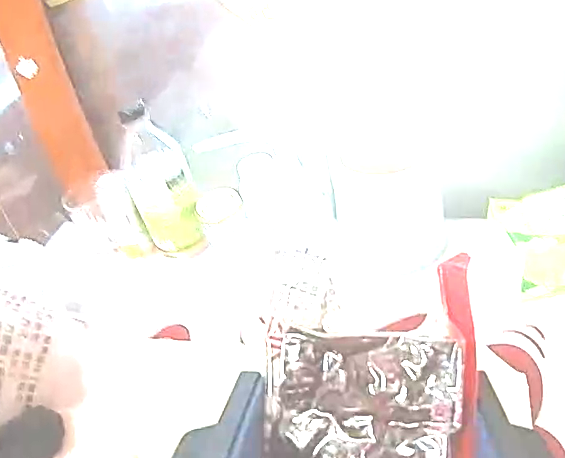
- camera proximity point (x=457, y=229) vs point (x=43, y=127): point (x=457, y=229)
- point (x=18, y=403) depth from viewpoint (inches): 5.9
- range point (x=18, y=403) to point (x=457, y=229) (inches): 19.6
